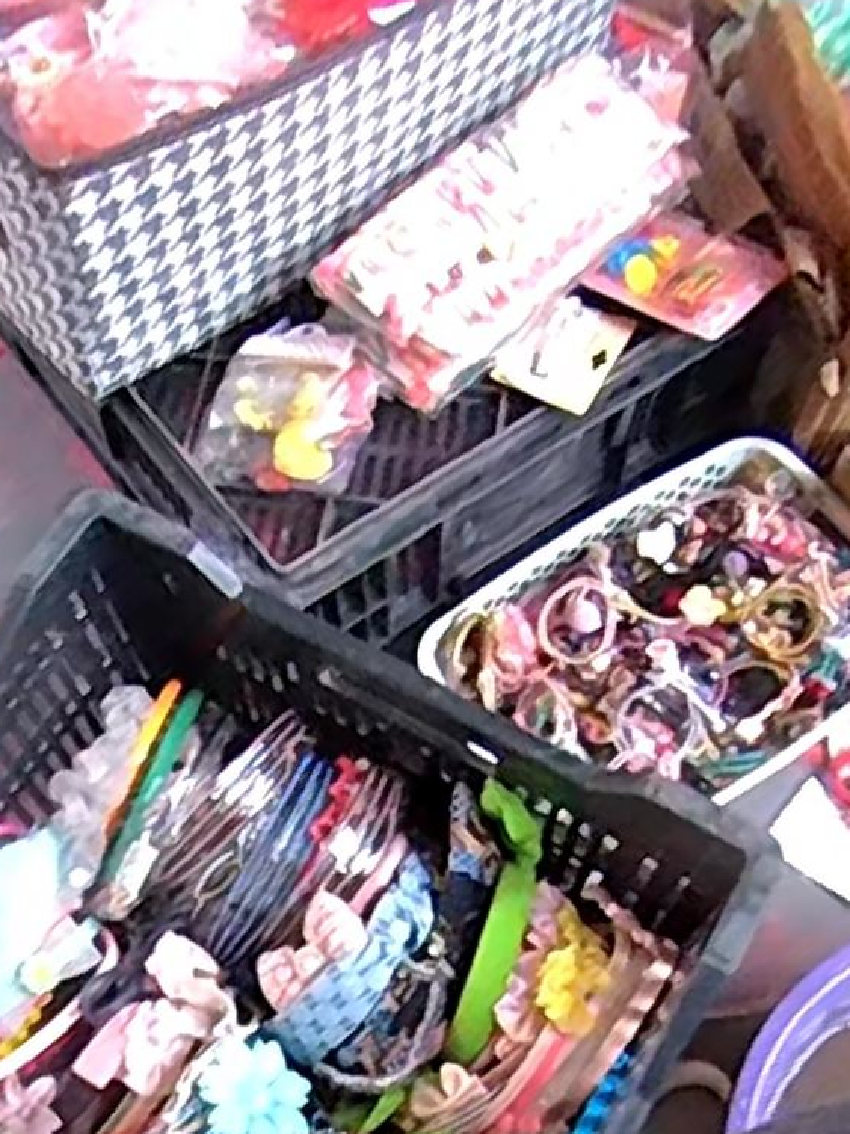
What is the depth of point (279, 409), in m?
0.676
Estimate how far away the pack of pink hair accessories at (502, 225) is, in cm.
71.0
